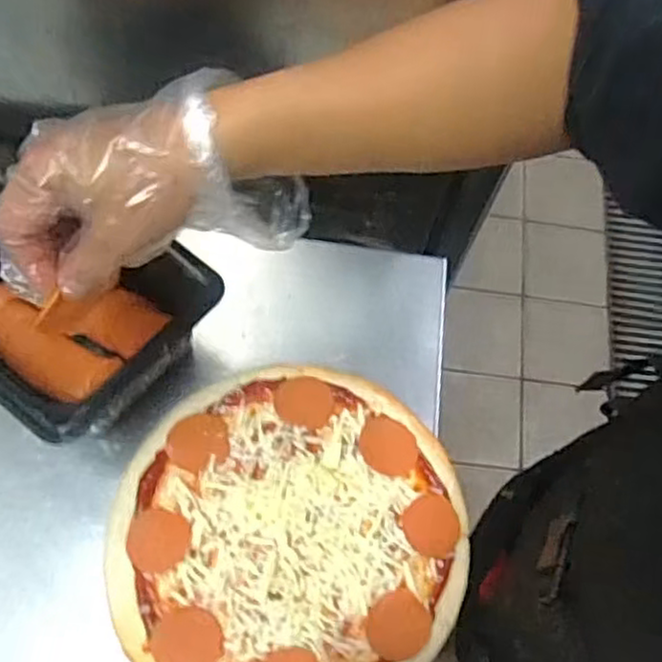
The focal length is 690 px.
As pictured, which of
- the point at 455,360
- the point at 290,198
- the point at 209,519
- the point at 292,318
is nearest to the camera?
the point at 290,198

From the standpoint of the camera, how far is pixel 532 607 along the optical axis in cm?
37.3

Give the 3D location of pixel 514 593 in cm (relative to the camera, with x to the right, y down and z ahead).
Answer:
(11.5, 16.5, 41.6)

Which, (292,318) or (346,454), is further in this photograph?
(292,318)

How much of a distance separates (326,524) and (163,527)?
11.6 cm

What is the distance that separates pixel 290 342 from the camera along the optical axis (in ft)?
1.92

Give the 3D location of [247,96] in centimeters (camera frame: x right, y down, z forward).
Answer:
(-4.1, -11.7, 35.8)

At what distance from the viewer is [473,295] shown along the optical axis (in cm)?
161.3

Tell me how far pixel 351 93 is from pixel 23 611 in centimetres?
41.3

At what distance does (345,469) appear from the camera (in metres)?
0.50

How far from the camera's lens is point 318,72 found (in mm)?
361

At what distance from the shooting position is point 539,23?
35.2 centimetres

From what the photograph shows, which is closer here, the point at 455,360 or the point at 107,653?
the point at 107,653

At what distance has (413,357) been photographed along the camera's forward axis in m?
0.59

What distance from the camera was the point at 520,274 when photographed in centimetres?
161.7

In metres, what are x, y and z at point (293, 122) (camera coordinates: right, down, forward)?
(-0.019, -0.107, 0.369)

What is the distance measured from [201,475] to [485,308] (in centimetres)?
121.6

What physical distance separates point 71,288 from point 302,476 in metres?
0.21

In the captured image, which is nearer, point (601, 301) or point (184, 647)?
point (184, 647)

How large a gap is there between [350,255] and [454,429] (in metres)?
0.92

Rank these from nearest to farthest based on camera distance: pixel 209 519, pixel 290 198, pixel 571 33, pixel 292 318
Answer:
1. pixel 571 33
2. pixel 290 198
3. pixel 209 519
4. pixel 292 318

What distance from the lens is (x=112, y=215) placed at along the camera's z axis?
0.36 metres

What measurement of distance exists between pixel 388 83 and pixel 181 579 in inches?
13.54
